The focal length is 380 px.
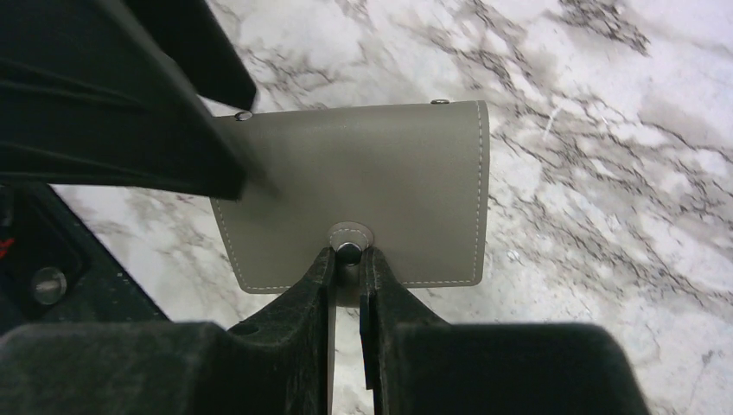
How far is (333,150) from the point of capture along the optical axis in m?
0.133

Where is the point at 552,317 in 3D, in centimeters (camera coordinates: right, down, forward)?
(12.3, 7.2, 24.9)

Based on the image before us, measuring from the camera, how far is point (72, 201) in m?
0.312

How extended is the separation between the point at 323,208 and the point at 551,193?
18.1cm

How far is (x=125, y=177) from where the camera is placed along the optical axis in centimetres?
10.3

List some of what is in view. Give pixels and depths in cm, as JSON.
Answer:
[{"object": "grey card holder", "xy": [363, 185], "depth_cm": 13.7}]

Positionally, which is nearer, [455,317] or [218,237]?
[455,317]

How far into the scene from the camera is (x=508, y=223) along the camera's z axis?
10.14 inches

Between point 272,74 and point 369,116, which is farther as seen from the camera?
point 272,74

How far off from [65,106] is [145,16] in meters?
0.080

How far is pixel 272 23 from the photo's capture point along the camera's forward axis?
11.58 inches

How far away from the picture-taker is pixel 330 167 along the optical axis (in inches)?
5.33

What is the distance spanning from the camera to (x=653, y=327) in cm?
24.0

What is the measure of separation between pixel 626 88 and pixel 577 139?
1.85 inches

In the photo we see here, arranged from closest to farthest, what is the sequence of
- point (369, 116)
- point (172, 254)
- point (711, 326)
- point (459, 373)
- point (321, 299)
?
point (459, 373), point (321, 299), point (369, 116), point (711, 326), point (172, 254)

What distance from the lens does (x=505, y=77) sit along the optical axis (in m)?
0.264

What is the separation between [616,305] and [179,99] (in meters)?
0.274

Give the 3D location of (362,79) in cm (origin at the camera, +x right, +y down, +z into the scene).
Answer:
(-0.5, -9.7, 28.0)
